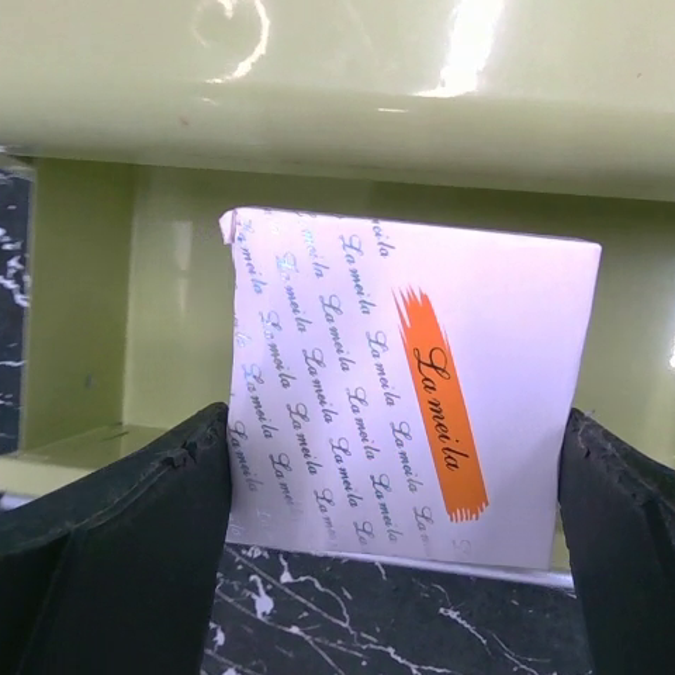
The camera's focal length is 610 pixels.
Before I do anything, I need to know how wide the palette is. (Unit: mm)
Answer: 73 mm.
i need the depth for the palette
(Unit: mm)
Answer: 130 mm.
